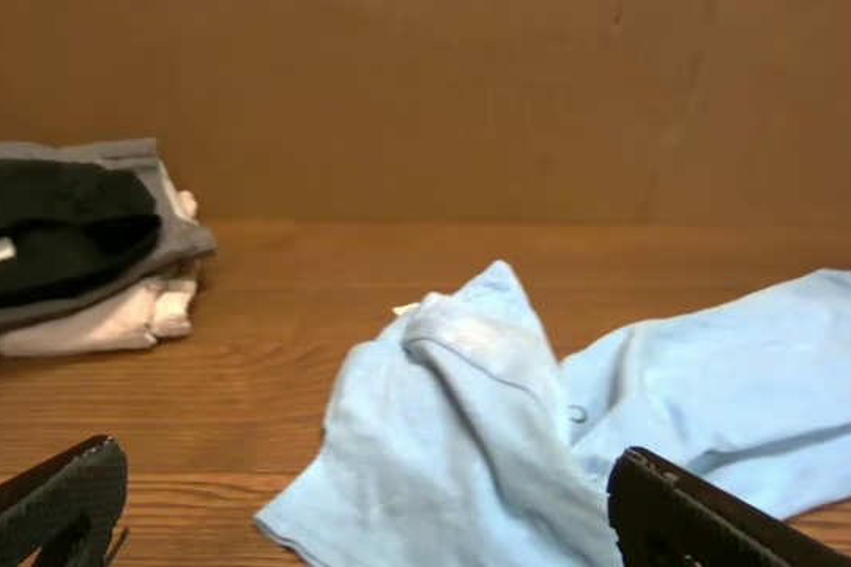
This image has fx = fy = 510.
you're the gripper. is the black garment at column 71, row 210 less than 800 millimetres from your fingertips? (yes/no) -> Yes
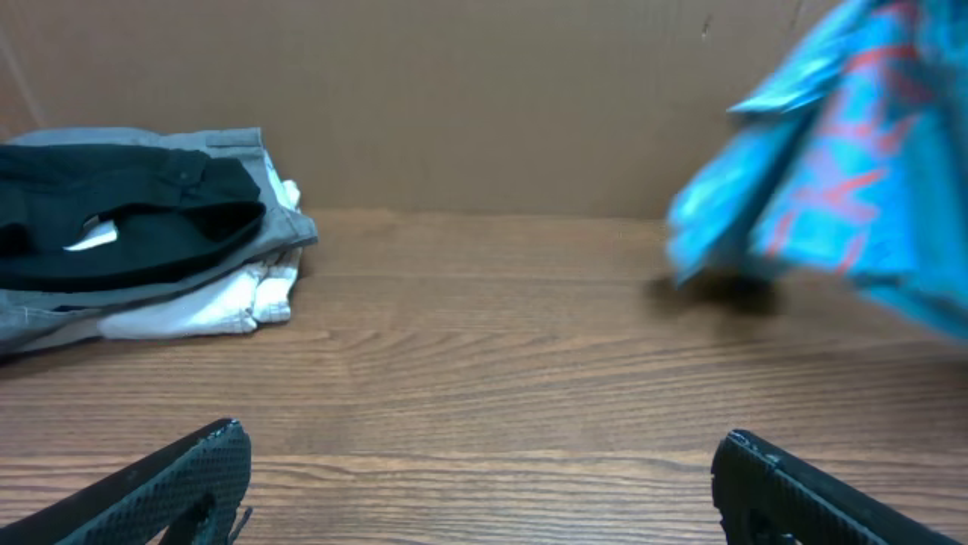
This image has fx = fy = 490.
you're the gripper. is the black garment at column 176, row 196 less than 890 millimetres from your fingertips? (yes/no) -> Yes
